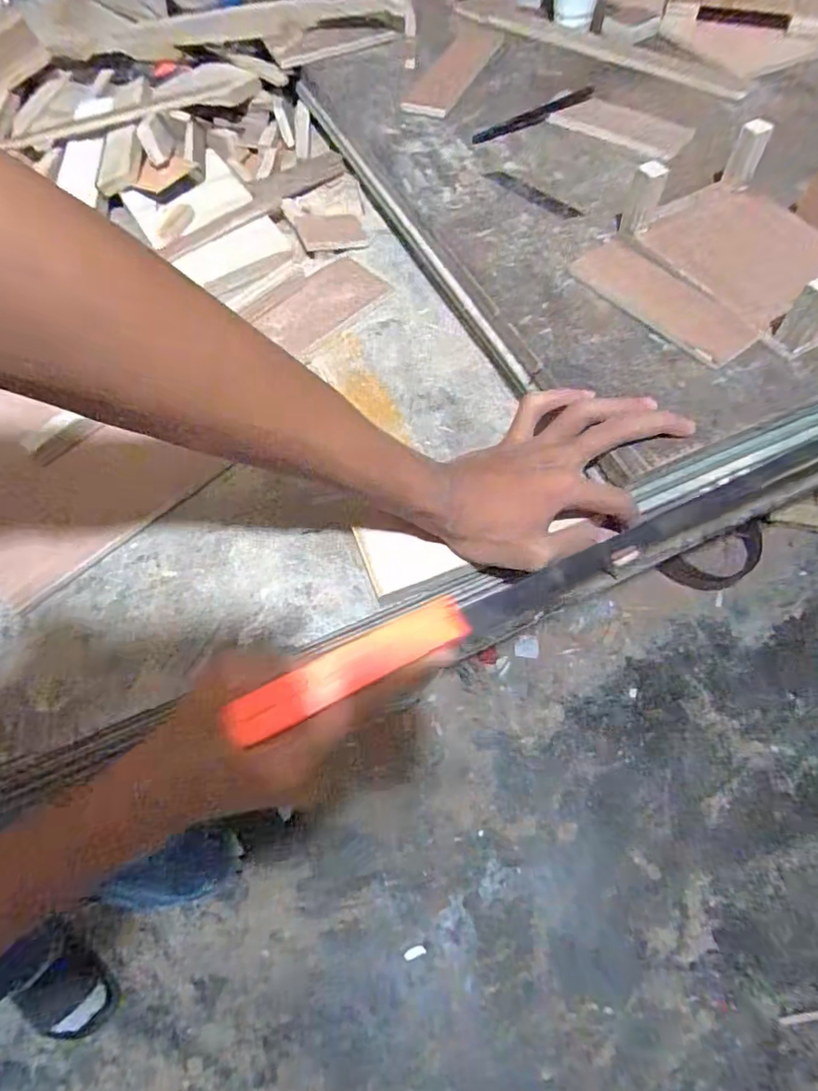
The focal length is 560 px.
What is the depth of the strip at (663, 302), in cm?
43.8
